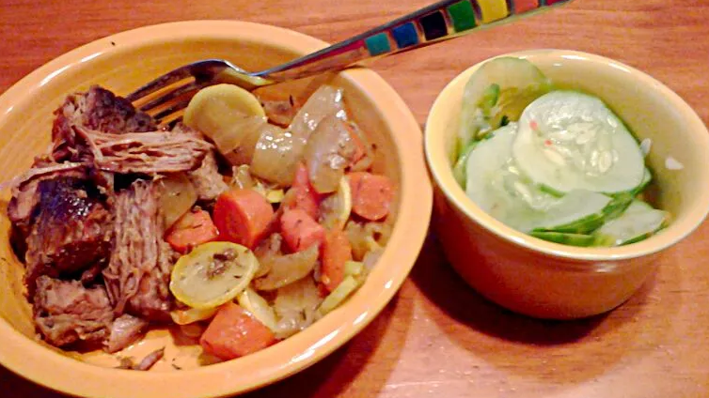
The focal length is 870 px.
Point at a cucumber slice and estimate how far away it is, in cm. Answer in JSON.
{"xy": [576, 145], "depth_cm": 30.9}
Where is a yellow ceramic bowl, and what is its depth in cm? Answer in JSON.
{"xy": [559, 264], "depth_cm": 28.0}
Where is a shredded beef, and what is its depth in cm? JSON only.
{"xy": [139, 254], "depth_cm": 30.6}
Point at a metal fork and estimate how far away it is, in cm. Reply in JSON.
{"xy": [386, 38], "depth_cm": 32.2}
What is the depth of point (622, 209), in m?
0.301
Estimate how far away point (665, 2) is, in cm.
41.0
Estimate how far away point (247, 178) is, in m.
0.336
